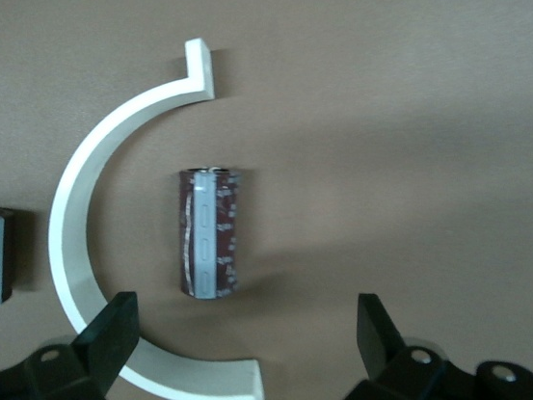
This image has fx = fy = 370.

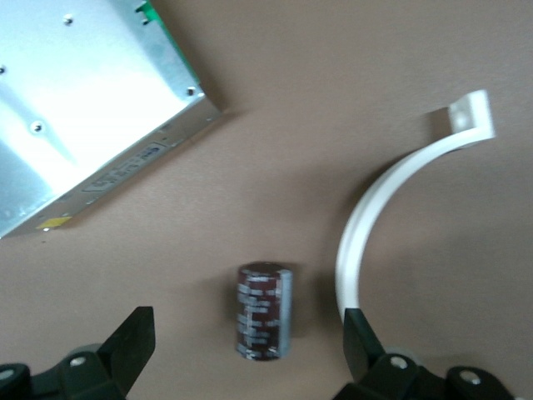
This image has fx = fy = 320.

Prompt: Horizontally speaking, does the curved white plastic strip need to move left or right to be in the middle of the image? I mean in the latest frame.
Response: left

